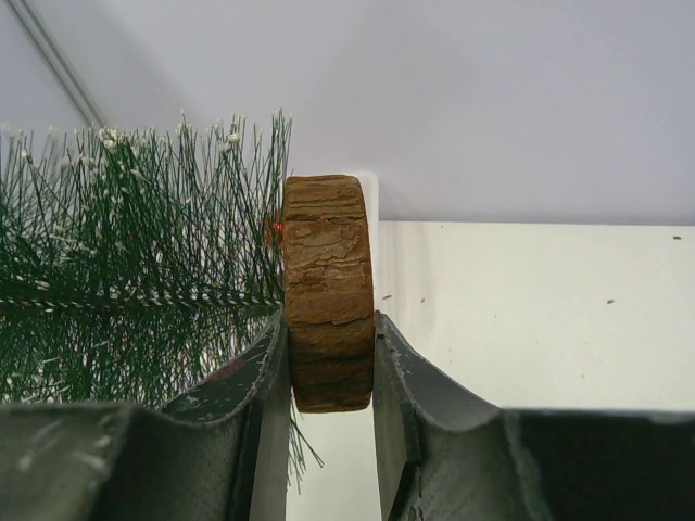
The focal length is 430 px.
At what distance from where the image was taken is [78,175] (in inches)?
6.07

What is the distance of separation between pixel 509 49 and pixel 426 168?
0.741 ft

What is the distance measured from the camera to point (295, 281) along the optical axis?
0.12 metres

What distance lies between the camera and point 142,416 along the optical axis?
37 millimetres

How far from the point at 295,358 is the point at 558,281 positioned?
60.8cm

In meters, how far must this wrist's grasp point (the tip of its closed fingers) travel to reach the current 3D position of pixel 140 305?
0.08

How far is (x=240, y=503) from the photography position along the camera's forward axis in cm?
6.6

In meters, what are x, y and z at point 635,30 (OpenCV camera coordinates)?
(0.355, -0.287, 0.517)

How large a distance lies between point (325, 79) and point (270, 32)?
0.11 metres

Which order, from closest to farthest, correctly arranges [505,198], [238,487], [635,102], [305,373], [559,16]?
[238,487] < [305,373] < [559,16] < [635,102] < [505,198]

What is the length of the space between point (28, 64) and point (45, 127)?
111 mm

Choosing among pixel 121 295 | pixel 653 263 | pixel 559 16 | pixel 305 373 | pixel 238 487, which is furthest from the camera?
pixel 653 263

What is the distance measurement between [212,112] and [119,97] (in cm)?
21.0

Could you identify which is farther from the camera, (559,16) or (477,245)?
(477,245)

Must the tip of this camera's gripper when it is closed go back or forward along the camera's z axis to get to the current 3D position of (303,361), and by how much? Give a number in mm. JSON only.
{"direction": "back", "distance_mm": 23}

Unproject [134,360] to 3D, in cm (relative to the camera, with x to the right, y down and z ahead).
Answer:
(-8.4, 3.8, 16.6)

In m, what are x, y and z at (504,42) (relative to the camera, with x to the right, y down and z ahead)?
(0.213, -0.300, 0.571)

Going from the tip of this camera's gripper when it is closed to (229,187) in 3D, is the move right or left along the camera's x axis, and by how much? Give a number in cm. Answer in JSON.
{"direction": "left", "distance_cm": 4.1}

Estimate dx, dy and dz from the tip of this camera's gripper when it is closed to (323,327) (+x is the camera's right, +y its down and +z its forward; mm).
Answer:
(-3, -2, -25)

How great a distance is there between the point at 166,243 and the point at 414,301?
545 millimetres

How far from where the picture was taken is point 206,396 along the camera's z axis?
0.254ft

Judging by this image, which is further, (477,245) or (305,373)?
(477,245)

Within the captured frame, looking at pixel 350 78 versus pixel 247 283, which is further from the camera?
pixel 350 78

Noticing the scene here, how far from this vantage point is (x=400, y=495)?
78 mm

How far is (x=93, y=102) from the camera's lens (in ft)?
2.86

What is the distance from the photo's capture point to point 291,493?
0.49m

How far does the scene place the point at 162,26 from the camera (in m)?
0.71
